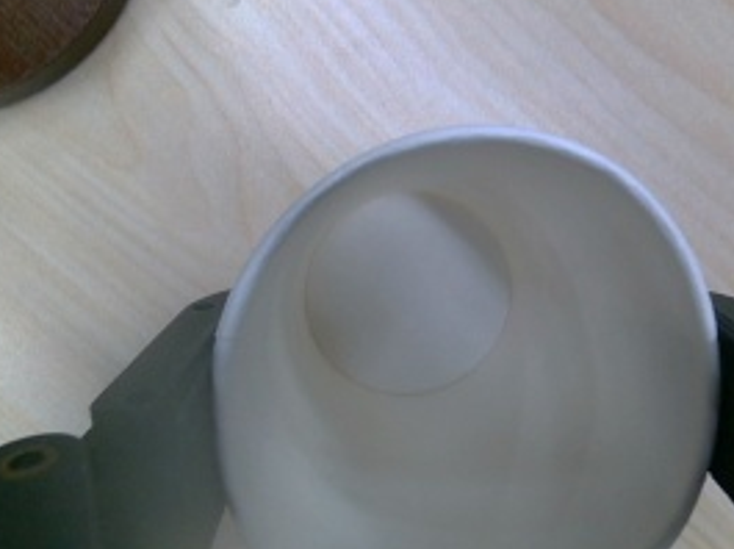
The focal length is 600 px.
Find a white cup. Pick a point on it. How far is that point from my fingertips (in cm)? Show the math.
Where the fingertips would meet: at (459, 322), depth ≈ 11.2 cm
White cup: at (466, 364), depth ≈ 16.0 cm
Ahead = object depth - fingertip depth = 16.0 - 11.2 = 4.8 cm
Right of the fingertips ≈ 0.6 cm
Down from the fingertips ≈ 1.4 cm
Straight-line distance = √(ahead² + right² + down²) = √(4.8² + 0.6² + 1.4²) = 5.0 cm
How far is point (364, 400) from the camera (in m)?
0.145
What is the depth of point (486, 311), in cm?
15.9
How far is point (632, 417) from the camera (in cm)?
9.2
